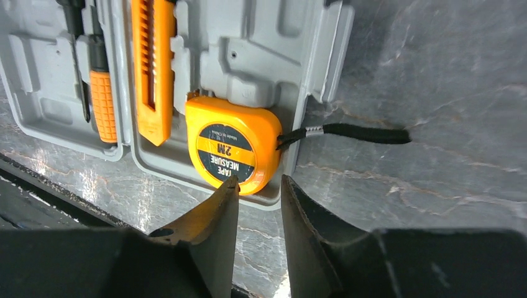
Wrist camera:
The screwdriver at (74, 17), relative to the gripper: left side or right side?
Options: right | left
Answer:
left
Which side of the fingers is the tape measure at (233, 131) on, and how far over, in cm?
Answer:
1.6 cm to the left
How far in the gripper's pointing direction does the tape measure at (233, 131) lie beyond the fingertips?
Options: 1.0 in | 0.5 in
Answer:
1.0 in
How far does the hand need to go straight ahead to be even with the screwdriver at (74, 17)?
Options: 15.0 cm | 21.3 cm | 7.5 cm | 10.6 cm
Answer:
10.6 cm
